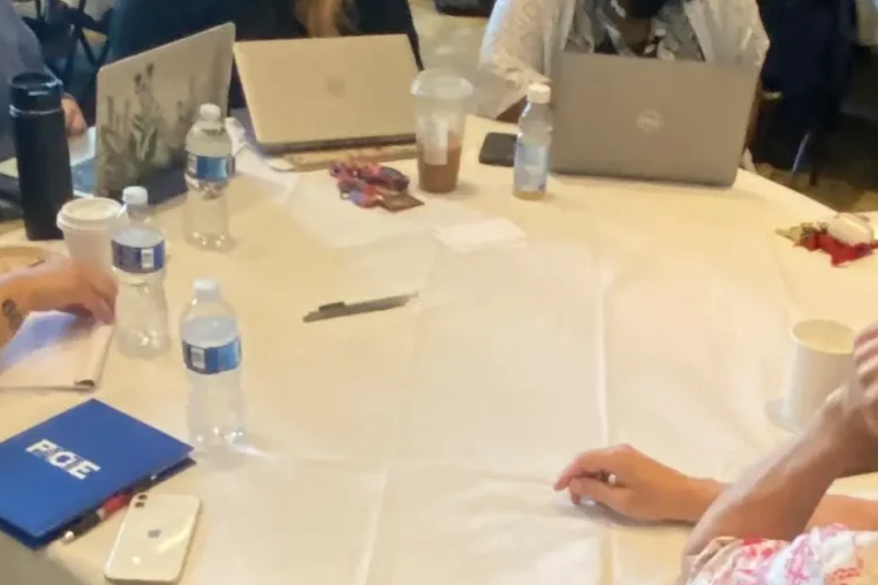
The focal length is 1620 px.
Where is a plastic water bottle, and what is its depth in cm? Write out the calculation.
Location: (212, 370)
Edges: (207, 282), (219, 446)
Size in pixels = sqrt((219 - 207)^2 + (446 - 282)^2) = 164 px
True size ≈ 17.9 cm
Depth = focal length * true size / size in pixels = 1620 * 17.9 / 164 = 176.8 cm
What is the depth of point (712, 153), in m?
2.462
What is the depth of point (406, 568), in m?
1.605
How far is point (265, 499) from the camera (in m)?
1.683
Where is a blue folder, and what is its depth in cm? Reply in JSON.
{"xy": [61, 471], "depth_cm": 167.1}
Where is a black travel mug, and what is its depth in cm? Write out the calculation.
Location: (39, 151)
Edges: (35, 68), (47, 237)
Size in pixels = sqrt((47 - 35)^2 + (237 - 68)^2) = 169 px
True size ≈ 22.3 cm
Depth = focal length * true size / size in pixels = 1620 * 22.3 / 169 = 213.8 cm
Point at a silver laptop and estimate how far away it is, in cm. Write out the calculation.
Location: (651, 120)
Edges: (554, 115), (748, 122)
Size in pixels = sqrt((748 - 554)^2 + (122 - 115)^2) = 194 px
True size ≈ 29.2 cm
Depth = focal length * true size / size in pixels = 1620 * 29.2 / 194 = 243.8 cm
